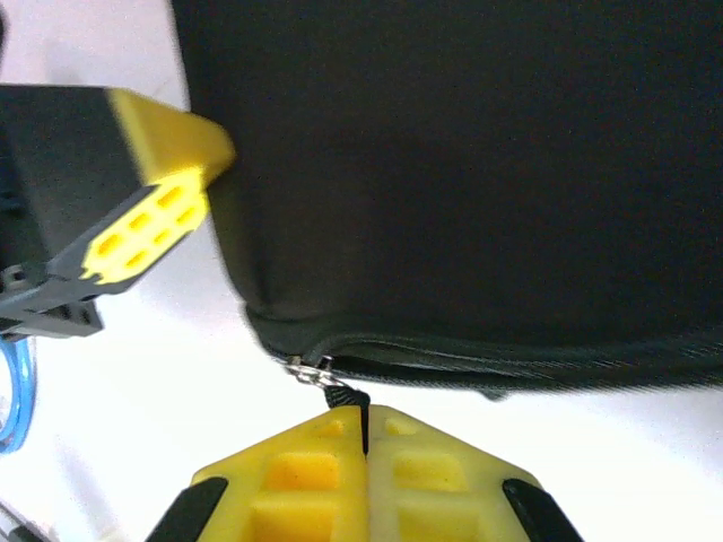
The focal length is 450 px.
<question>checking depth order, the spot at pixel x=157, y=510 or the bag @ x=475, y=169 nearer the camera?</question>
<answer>bag @ x=475, y=169</answer>
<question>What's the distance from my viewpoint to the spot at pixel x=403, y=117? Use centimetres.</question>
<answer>18.5</answer>
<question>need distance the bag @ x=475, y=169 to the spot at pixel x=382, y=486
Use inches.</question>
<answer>5.5</answer>
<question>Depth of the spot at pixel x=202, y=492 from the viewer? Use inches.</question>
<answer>2.4</answer>
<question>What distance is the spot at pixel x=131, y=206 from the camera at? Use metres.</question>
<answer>0.132</answer>
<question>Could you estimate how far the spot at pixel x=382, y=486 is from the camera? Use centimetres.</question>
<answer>6.2</answer>
